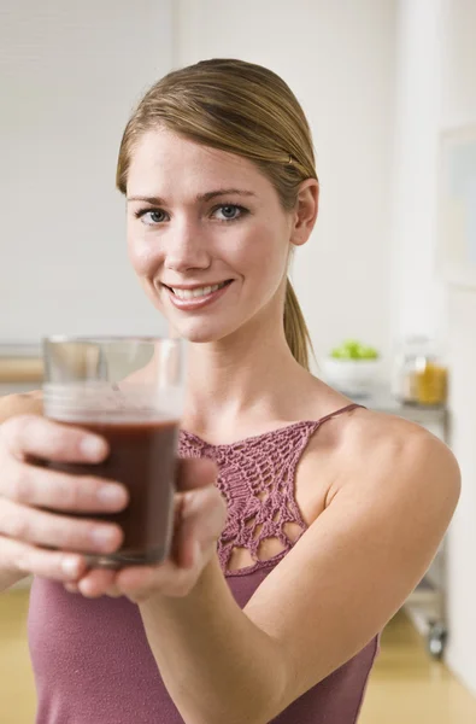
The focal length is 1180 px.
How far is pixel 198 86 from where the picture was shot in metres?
1.44

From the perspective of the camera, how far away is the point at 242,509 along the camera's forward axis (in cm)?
151

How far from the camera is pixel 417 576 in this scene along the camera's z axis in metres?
1.39

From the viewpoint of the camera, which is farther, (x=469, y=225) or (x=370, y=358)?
(x=370, y=358)

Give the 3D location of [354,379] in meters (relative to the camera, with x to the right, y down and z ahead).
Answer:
(0.47, 0.07, 4.78)

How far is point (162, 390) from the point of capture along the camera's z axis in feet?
2.53

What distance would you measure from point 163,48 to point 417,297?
5.23 feet

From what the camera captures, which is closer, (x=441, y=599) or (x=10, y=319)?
(x=441, y=599)

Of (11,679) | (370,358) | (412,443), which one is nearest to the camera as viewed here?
(412,443)

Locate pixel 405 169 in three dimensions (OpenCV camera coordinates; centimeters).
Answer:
(71, -82, 501)

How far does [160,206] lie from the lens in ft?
4.58

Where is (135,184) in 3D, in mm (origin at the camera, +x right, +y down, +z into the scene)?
(-123, -213, 1411)

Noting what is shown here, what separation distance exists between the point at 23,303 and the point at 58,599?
12.8 feet

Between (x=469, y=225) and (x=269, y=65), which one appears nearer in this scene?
(x=469, y=225)

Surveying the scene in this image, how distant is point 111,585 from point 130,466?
77 millimetres

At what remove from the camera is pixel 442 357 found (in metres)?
4.38

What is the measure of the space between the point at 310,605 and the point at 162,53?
4.32 metres

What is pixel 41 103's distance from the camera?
5207 millimetres

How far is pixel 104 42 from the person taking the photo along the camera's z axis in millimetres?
5230

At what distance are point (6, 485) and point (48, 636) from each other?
0.71 meters

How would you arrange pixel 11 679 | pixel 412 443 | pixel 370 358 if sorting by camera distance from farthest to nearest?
pixel 370 358
pixel 11 679
pixel 412 443

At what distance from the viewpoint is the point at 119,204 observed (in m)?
5.24

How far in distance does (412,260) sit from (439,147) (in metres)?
0.65
